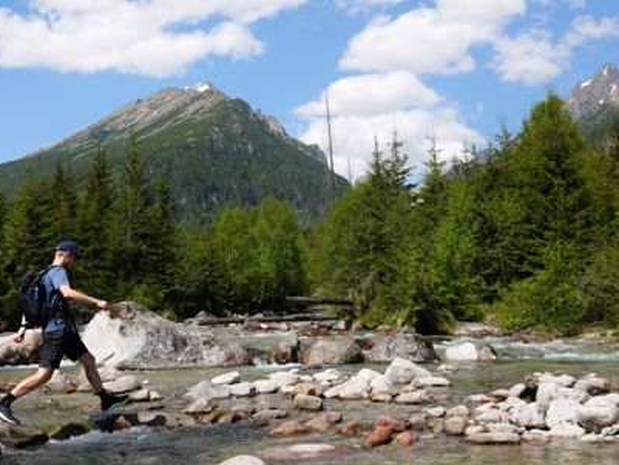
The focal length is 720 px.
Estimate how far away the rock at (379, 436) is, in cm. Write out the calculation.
Opposite edges: (365, 438), (394, 432)
Real size ≈ 38.7 cm
Size in the image = √((394 - 365)² + (438 - 432)²) = 30 px
Distance from the camera = focal length · real size / size in the image = 720 · 38.7 / 30 = 928.8 cm
